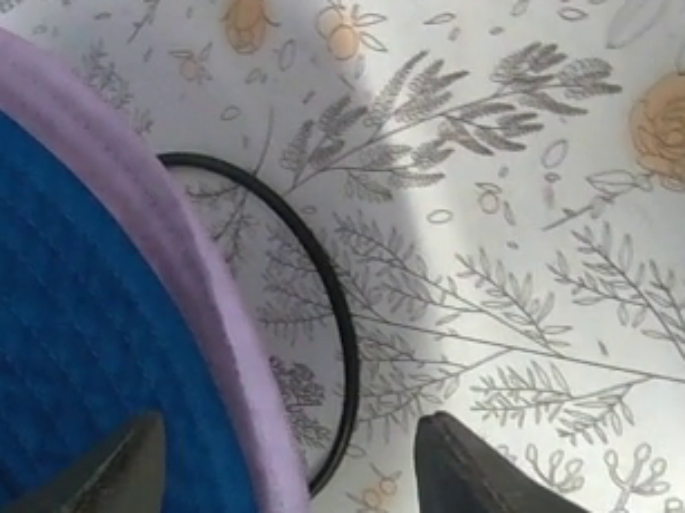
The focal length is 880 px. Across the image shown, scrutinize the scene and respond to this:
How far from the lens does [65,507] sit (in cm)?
9.6

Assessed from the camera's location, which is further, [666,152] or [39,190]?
[666,152]

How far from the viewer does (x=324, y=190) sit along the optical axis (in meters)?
0.28

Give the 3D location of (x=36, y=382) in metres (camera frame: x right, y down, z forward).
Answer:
(-0.064, 0.026, 0.177)

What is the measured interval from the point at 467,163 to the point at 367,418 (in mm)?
93

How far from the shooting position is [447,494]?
0.391ft

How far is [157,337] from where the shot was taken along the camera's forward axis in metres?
0.18

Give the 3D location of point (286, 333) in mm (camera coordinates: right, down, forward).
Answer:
(-20, 27, 304)

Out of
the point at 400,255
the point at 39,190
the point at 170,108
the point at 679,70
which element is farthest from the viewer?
the point at 170,108

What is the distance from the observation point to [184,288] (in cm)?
18.9

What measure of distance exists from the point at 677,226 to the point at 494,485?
0.471 feet

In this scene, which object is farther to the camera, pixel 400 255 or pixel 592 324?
pixel 400 255

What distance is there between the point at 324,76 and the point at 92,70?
0.350 ft

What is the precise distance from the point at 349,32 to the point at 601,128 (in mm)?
82

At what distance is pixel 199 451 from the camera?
18.4 centimetres

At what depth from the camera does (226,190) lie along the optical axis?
1.008 ft

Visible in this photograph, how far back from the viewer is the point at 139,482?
12.0 centimetres
